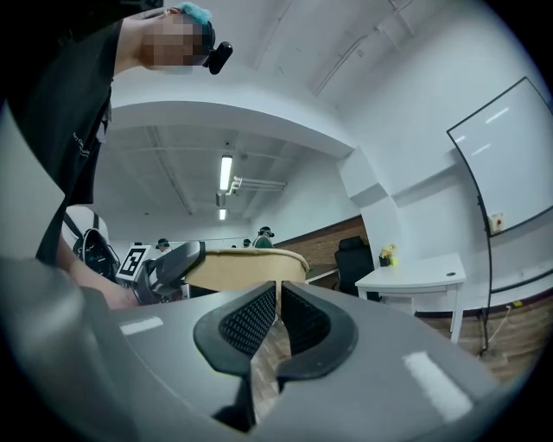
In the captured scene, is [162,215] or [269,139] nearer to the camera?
[269,139]

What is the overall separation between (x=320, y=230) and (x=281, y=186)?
5.440 feet

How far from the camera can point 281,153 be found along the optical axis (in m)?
2.594

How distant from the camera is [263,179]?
11.289 ft

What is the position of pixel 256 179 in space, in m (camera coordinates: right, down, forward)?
(-0.533, -0.889, 2.987)

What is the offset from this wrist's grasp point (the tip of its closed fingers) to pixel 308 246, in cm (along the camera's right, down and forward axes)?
(67.4, 59.1, 267.1)

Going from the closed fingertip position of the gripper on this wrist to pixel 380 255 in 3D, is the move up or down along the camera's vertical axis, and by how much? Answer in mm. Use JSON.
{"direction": "down", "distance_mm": 331}

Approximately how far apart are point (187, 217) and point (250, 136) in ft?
15.583

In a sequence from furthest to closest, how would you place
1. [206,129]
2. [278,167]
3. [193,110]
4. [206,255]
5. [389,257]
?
[278,167] > [206,129] > [389,257] > [193,110] > [206,255]

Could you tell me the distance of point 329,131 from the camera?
3.916ft

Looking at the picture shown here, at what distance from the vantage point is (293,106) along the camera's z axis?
3.568 ft

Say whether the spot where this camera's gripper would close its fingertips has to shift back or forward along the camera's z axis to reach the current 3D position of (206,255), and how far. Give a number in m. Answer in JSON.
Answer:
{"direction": "forward", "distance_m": 0.037}

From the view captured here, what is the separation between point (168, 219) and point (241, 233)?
3312 mm

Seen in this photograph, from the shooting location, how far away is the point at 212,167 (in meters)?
3.028

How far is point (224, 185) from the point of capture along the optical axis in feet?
9.706

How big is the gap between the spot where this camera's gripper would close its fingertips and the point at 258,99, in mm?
1357

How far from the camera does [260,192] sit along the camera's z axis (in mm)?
4214

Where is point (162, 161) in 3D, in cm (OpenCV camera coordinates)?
(-268.3, -128.8, 227.7)

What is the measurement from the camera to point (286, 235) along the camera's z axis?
11.111 feet

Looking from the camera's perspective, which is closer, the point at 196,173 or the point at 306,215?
the point at 306,215

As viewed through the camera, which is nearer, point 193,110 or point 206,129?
point 193,110

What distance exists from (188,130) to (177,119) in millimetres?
1706

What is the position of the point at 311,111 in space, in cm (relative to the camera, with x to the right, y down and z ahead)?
(37.5, -121.0, 122.0)

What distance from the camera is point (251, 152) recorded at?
7.986 feet

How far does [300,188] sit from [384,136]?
1.847 m

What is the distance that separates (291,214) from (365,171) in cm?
203.7

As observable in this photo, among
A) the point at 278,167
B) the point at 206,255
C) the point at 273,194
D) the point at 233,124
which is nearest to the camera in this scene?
the point at 206,255
